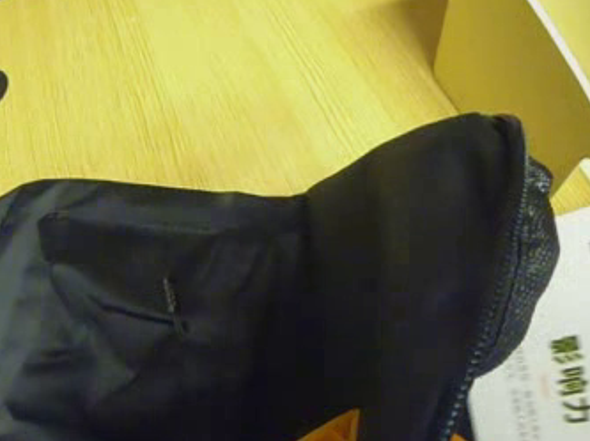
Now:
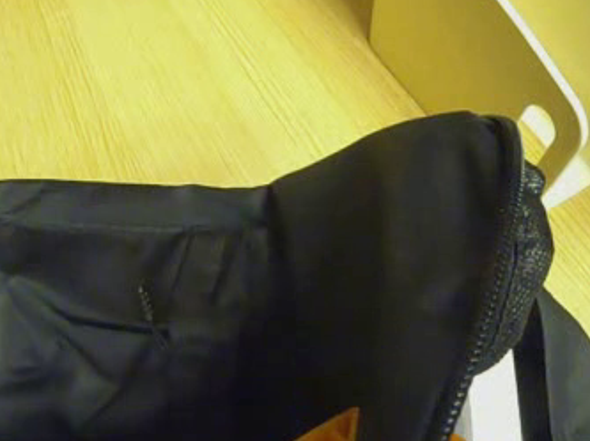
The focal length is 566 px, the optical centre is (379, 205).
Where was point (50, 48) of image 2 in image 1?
[119, 53]
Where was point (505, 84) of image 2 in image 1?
[562, 132]
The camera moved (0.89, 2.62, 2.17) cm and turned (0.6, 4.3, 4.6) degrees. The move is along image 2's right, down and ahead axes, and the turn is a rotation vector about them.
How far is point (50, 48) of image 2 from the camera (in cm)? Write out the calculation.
In image 1: (119, 53)
Lens distortion: too large to triangulate
Depth by eye ~ 44.4 cm
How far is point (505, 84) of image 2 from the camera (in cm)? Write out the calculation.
In image 1: (562, 132)
Lens distortion: too large to triangulate
Depth by eye ~ 32.8 cm
